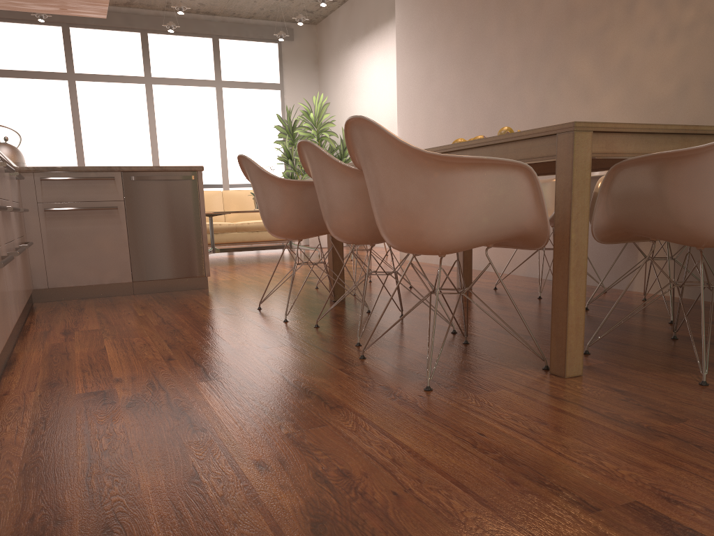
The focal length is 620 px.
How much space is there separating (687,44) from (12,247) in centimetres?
373

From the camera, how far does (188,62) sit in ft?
30.9

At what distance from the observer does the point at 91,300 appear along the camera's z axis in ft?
13.9

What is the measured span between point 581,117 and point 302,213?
215 centimetres

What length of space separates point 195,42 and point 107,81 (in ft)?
4.62

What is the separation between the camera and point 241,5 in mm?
9094

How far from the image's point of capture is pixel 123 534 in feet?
3.58

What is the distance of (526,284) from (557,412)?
272 centimetres

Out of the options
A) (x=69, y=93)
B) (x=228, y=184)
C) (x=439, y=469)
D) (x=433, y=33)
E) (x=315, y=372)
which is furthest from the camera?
(x=228, y=184)

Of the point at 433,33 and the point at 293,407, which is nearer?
the point at 293,407

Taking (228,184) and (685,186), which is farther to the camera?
(228,184)

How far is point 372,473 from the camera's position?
52.2 inches

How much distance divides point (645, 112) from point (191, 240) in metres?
3.11

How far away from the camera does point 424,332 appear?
9.21 ft

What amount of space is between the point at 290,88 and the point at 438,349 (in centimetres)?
834

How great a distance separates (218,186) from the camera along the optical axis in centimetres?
971

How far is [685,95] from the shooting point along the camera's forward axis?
351cm

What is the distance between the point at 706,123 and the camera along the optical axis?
3.40 metres

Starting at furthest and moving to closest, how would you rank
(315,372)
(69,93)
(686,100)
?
(69,93)
(686,100)
(315,372)

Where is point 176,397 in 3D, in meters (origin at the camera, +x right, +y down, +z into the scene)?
(-0.58, 0.41, 1.93)

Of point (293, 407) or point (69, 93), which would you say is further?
point (69, 93)

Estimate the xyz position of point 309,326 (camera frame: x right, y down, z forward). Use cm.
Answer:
(-24, 29, 306)

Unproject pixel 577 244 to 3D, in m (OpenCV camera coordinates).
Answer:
(0.70, -0.07, 1.98)
